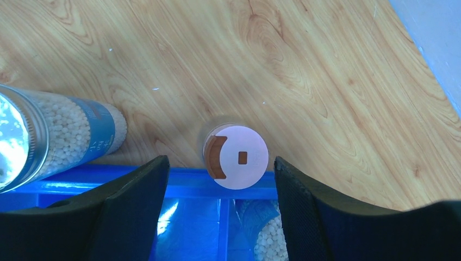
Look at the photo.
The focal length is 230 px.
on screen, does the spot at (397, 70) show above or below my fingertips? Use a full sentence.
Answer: The spot at (397, 70) appears above the fingertips in the camera image.
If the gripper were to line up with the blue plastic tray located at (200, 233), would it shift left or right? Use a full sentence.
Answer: To line up with the blue plastic tray located at (200, 233), the gripper must shift left.
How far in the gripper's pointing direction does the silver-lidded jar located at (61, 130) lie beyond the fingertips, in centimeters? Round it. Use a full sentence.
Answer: The forward offset of the silver-lidded jar located at (61, 130) from the gripper's fingertips along the gripper's axis is 1 cm.
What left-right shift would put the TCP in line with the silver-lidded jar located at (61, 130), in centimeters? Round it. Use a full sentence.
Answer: The left/right gap between the gripper fingers and the silver-lidded jar located at (61, 130) measures 10 cm to the left.
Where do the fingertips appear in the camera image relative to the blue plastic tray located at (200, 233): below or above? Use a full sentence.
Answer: The fingertips appear above the blue plastic tray located at (200, 233) in the camera image.
